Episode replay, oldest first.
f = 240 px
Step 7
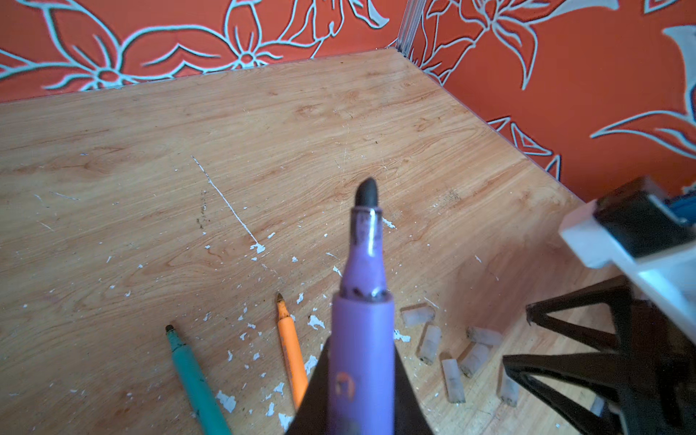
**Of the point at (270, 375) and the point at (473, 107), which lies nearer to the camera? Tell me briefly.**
The point at (270, 375) is the nearer one.

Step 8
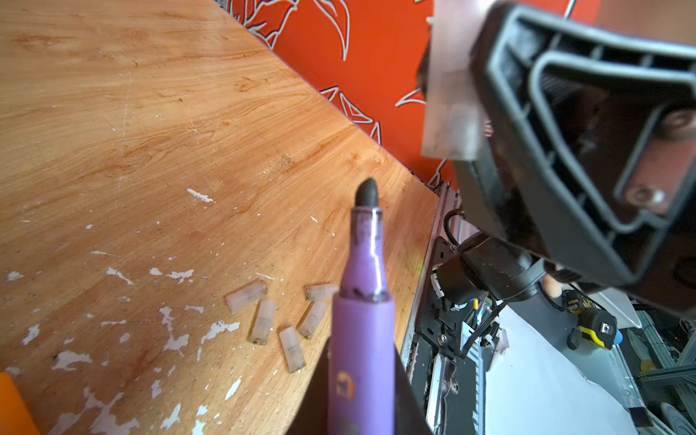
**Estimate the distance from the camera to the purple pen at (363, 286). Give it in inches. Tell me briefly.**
Around 2 inches.

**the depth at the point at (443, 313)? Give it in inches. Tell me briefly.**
Roughly 14 inches.

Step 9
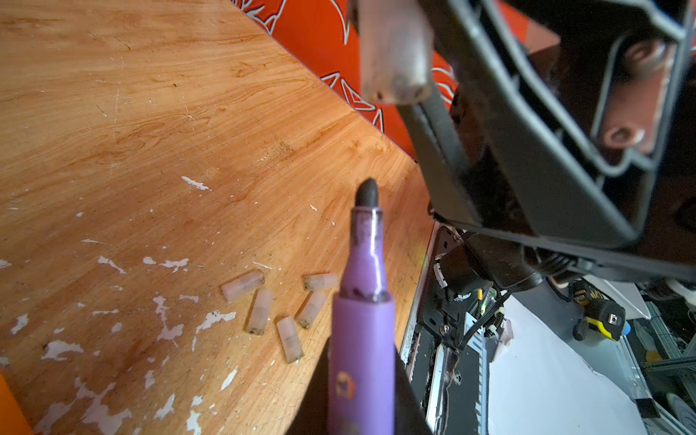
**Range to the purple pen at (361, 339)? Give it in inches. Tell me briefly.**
The depth is 2 inches.

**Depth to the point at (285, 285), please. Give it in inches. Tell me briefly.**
I'd say 10 inches.

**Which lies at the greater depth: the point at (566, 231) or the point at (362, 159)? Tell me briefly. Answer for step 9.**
That's the point at (362, 159).

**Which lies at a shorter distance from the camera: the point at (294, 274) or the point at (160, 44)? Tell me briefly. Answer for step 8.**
Closer: the point at (294, 274)

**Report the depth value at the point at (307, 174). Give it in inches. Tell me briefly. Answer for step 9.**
The point at (307, 174) sits about 14 inches away.

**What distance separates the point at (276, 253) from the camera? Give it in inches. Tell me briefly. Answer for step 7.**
12 inches.

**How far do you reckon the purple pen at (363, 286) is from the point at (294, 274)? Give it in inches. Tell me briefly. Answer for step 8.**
The distance is about 10 inches.

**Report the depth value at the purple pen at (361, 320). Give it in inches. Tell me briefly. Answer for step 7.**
The depth is 2 inches.

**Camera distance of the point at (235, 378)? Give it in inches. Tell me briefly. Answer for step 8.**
The point at (235, 378) sits about 8 inches away.

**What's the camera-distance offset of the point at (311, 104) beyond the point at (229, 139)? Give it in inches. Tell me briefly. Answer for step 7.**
That's about 4 inches.

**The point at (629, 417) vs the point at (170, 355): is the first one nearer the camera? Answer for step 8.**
no

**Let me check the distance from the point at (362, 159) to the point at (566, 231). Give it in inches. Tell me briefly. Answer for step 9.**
approx 16 inches

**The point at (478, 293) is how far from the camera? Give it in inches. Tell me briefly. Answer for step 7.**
Looks like 13 inches.

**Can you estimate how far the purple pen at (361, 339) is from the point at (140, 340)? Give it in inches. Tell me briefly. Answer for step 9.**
Somewhere around 9 inches.

